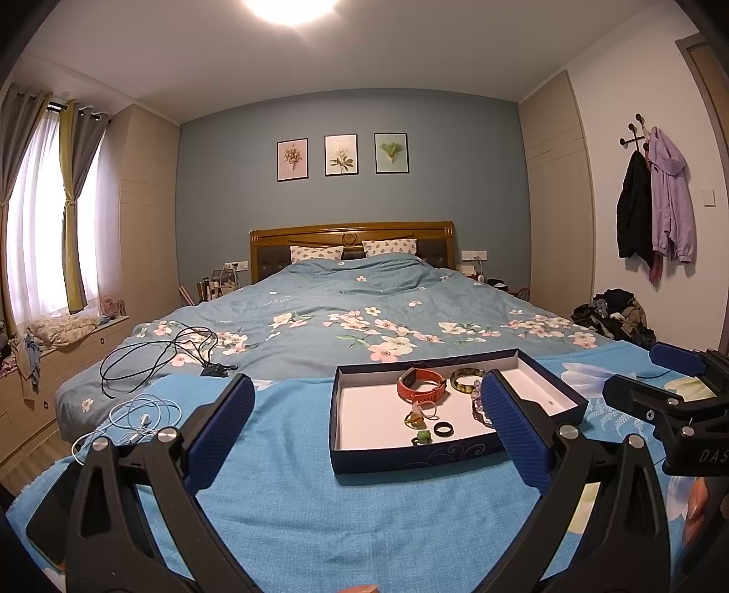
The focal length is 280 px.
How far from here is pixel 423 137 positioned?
225.2 centimetres

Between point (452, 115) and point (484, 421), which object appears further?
point (452, 115)

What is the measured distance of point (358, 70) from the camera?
1.842 metres

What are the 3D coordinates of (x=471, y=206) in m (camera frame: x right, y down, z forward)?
(0.959, -0.810, 2.366)

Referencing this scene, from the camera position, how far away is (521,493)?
0.173 m

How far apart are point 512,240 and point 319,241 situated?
1813 mm

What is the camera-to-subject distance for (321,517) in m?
0.173

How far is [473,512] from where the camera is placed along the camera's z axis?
16.7 centimetres

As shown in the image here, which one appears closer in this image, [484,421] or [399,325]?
[484,421]

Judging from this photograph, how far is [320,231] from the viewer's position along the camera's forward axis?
2.341 metres

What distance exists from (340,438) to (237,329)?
83.6cm

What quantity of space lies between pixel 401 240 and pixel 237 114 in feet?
6.886

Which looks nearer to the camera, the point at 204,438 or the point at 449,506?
the point at 204,438

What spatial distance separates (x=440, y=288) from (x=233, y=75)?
7.738ft

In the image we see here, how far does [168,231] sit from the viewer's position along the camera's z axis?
2.281m

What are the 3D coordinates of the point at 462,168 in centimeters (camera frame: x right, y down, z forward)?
(87.5, -116.6, 229.9)

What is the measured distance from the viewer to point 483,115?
2.190 m
